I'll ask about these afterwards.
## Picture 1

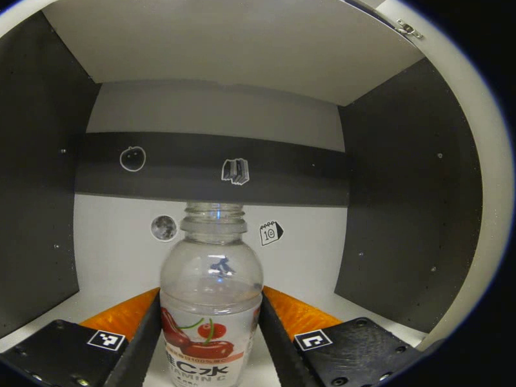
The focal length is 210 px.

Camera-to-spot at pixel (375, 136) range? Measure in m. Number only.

0.292

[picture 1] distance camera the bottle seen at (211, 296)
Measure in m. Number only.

0.090

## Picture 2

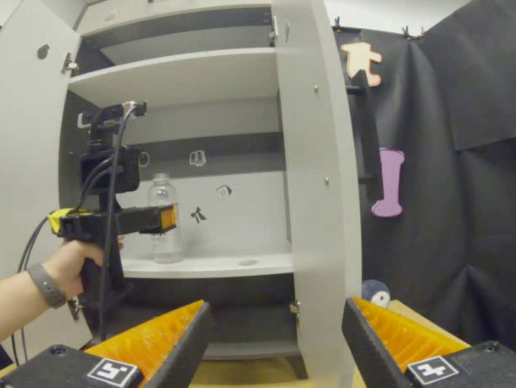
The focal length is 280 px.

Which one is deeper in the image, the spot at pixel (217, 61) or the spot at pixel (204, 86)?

spot at pixel (204, 86)

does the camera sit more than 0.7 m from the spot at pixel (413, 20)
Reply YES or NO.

YES

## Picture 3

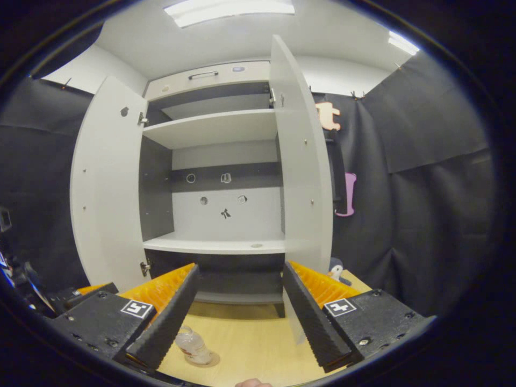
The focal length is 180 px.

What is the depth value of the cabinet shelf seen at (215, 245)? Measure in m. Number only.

0.515

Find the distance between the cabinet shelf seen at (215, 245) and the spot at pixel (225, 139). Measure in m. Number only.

0.466

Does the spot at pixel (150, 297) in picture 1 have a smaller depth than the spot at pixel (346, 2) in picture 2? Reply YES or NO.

YES

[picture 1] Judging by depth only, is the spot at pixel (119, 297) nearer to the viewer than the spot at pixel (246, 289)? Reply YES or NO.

NO

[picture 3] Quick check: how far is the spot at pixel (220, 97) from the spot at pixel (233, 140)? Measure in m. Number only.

0.210

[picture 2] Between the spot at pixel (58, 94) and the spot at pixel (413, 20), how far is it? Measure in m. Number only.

1.597

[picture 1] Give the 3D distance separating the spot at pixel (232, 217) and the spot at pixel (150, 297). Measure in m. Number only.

0.086

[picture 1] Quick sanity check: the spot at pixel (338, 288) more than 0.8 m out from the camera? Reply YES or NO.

NO

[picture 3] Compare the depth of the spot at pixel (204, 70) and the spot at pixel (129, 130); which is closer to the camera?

spot at pixel (129, 130)

